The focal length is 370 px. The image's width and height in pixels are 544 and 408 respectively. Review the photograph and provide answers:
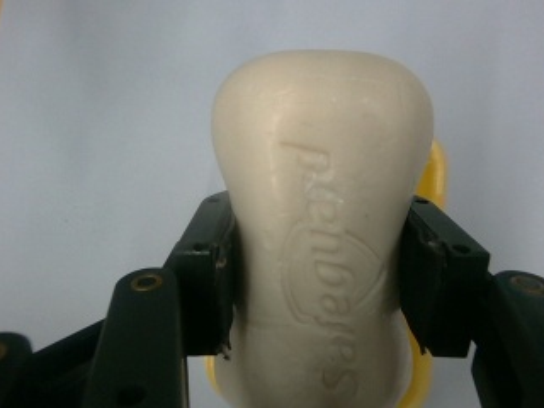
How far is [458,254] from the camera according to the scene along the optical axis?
0.218 feet

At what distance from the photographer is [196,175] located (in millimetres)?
192

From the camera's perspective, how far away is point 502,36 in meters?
0.206

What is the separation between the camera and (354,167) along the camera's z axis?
0.065 metres

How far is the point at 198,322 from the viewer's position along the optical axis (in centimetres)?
6.8

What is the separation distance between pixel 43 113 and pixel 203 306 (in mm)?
178

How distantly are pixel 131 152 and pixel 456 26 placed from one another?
19.2cm

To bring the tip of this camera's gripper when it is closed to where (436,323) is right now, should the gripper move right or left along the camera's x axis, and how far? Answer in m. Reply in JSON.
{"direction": "right", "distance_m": 0.021}

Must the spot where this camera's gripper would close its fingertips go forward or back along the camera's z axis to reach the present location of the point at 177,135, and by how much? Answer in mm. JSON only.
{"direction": "forward", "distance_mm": 82}

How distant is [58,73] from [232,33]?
3.73 inches

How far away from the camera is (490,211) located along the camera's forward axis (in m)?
0.194

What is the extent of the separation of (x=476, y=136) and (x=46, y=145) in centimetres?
22.8

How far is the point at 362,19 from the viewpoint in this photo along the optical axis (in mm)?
204

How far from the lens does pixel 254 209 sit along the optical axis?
0.072 metres

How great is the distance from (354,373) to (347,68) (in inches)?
2.32

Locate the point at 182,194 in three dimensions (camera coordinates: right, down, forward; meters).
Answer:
(-0.046, -0.005, 0.191)

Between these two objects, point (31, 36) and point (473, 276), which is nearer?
point (473, 276)

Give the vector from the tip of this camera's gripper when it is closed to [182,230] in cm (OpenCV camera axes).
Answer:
(-5.6, 0.5, 7.6)

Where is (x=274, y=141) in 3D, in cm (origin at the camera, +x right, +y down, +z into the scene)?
(0.0, -1.1, 6.6)

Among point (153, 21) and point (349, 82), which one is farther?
point (153, 21)

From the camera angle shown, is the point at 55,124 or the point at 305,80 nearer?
the point at 305,80

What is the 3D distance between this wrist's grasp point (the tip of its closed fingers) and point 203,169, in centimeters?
9.6

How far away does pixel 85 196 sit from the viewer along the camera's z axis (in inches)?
7.44

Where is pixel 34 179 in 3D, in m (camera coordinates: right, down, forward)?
(-0.121, -0.013, 0.189)

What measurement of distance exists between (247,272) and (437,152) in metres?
0.119
